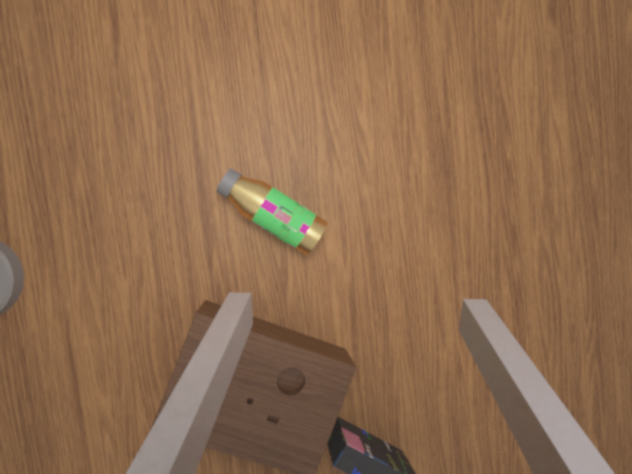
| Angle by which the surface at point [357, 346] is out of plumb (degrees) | 90 |
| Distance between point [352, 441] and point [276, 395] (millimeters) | 102 |
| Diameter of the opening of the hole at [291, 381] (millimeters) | 29 |
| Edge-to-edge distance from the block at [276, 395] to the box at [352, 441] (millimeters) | 15 |
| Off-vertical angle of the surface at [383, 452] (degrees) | 0 |
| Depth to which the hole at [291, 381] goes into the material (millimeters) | 12 |
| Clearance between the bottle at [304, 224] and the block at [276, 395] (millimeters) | 88 |
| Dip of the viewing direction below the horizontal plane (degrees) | 82 |
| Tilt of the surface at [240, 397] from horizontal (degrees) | 0 |
